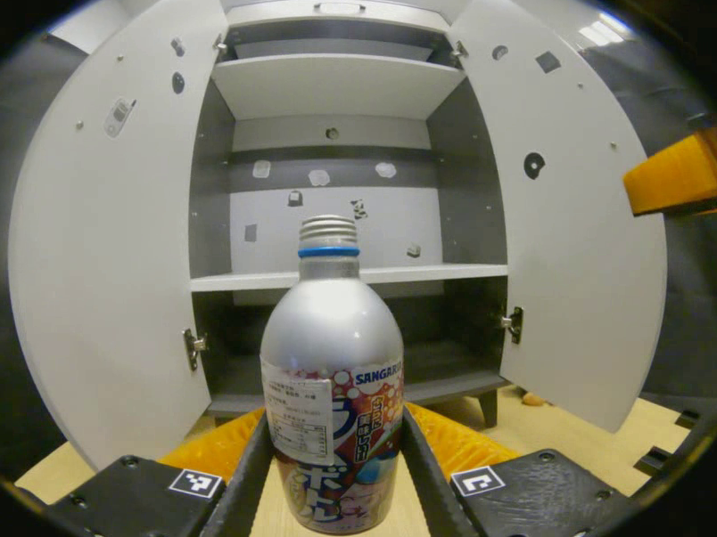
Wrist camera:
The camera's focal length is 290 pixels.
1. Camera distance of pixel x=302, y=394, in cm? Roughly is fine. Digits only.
9
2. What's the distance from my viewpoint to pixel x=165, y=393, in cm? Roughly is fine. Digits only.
21
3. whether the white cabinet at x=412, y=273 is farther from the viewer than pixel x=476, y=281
nope
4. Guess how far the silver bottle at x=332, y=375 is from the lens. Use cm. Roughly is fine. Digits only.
9
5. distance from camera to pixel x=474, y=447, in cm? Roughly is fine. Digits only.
8
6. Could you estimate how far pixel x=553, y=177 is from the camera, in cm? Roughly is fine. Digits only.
26
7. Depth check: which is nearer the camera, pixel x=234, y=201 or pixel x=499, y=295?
pixel x=499, y=295
